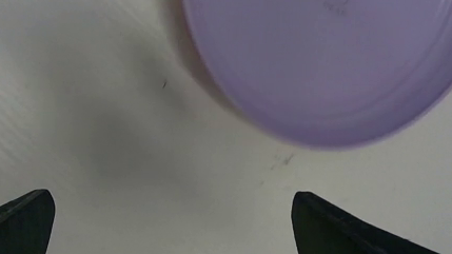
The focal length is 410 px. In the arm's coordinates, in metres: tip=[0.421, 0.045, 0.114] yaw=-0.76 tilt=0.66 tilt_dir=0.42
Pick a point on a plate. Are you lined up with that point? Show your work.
Plate: at (350, 8)
Where the gripper would land, going straight down: (131, 137)
Gap right in the picture ≈ 0.127 m
Gap up in the picture ≈ 0.071 m
Picture right, in the arm's axes = (cos(yaw), sin(yaw)) = (cos(-0.76), sin(-0.76)) = (0.725, -0.689)
Picture up, in the arm's axes = (-sin(yaw), cos(yaw)) = (0.689, 0.725)
Move = gap right * picture right + gap up * picture up = 0.127 * (0.725, -0.689) + 0.071 * (0.689, 0.725) = (0.141, -0.036) m
Goal = tip + move = (0.421, 0.045) + (0.141, -0.036) = (0.562, 0.009) m
Length of the move = sqrt(0.141^2 + (-0.036)^2) = 0.146 m
Lined up (within 0.02 m)? 0.146 >= 0.02, so no
